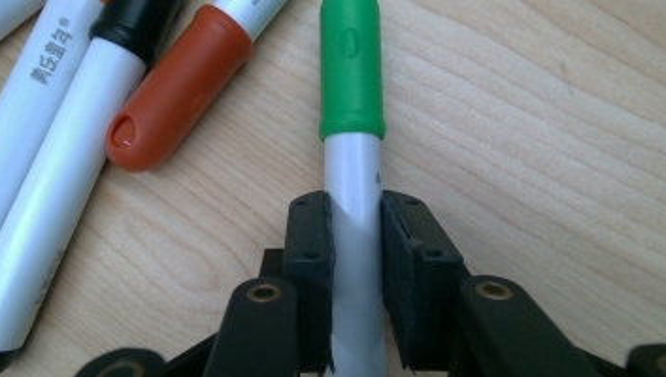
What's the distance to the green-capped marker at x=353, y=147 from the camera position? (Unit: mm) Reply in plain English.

Approximately 87 mm.

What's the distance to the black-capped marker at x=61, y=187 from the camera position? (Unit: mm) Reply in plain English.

Approximately 99 mm.

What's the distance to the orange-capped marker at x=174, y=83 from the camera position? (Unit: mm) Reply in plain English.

Approximately 101 mm.

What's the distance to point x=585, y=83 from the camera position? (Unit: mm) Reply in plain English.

Approximately 120 mm.

